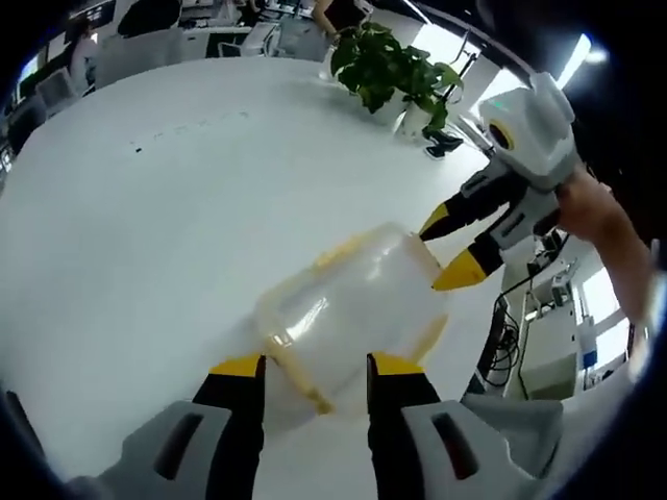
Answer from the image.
Euclidean distance the spot at pixel x=267, y=116 to the spot at pixel x=288, y=379 (cm) ... 42
the spot at pixel x=343, y=348 depth (from camera) (cm) ... 20
depth order the spot at pixel x=231, y=268 vs the spot at pixel x=288, y=379 - farther ... spot at pixel x=231, y=268
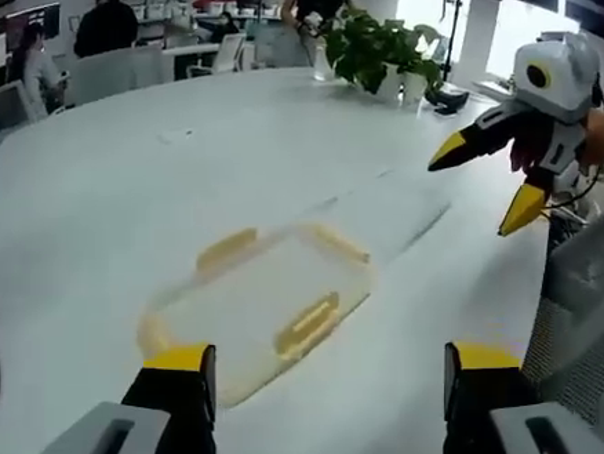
Euclidean distance the spot at pixel x=342, y=64 to the spot at pixel x=116, y=153 (cm) ... 63
the spot at pixel x=319, y=297 depth (from camera) (cm) ... 24
depth order the spot at pixel x=342, y=424 vs the spot at pixel x=226, y=50 - farther ... spot at pixel x=226, y=50
